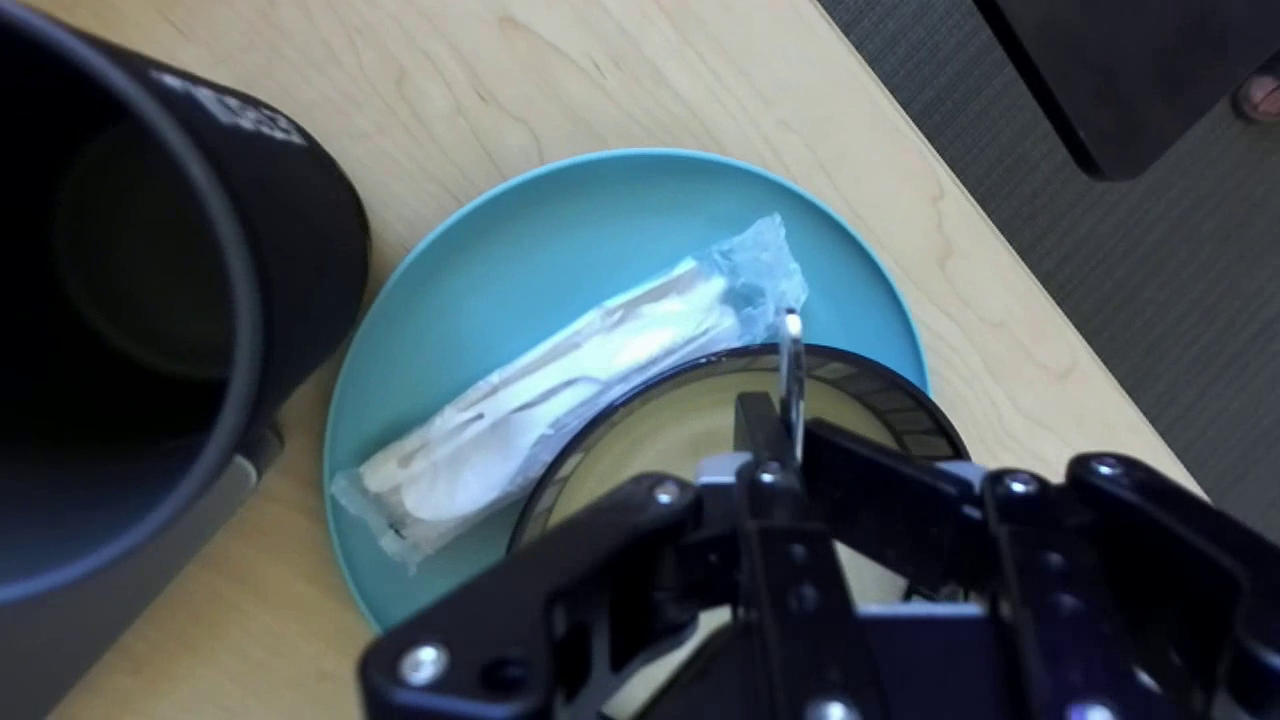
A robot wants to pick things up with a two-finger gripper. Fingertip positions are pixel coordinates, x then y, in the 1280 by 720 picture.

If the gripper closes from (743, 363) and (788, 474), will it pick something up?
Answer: No

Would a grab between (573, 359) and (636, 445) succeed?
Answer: Yes

